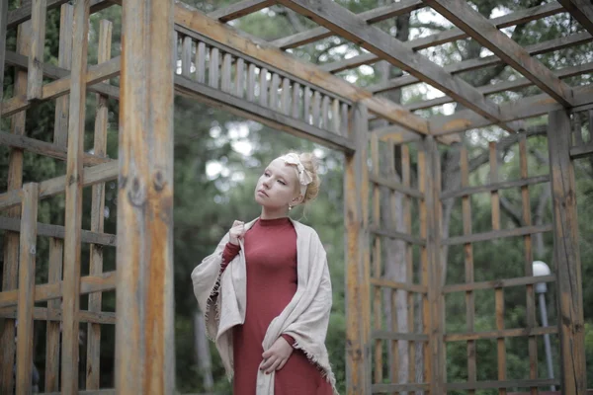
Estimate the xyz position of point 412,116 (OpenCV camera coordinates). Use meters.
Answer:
(0.88, -0.62, 6.00)

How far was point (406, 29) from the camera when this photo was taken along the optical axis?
7.67 metres

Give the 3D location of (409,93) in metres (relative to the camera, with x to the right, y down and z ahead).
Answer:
(1.88, -1.73, 13.21)

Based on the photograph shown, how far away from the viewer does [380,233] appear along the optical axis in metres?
5.66

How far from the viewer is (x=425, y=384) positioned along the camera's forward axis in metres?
5.75

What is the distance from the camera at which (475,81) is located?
823 centimetres

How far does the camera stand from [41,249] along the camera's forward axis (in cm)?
656

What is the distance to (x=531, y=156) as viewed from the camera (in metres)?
16.2

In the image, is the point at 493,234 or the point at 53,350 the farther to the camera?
the point at 493,234

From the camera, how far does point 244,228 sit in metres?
3.14

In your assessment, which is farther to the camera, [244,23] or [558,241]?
[244,23]

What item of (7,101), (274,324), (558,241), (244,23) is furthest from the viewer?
(244,23)

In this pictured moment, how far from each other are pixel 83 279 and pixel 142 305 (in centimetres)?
46

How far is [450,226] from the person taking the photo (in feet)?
40.1

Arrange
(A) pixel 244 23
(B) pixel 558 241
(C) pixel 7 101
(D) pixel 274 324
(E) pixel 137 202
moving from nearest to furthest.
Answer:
1. (E) pixel 137 202
2. (D) pixel 274 324
3. (C) pixel 7 101
4. (B) pixel 558 241
5. (A) pixel 244 23

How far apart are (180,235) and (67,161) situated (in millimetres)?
8619

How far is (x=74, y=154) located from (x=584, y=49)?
465 cm

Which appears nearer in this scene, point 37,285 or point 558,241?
point 37,285

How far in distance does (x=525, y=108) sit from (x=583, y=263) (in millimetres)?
5866

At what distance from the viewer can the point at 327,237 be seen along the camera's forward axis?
1530 cm

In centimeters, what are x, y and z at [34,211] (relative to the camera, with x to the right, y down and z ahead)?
(-100, 5, 303)

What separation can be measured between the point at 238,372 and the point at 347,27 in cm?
201

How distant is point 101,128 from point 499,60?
2.48 meters
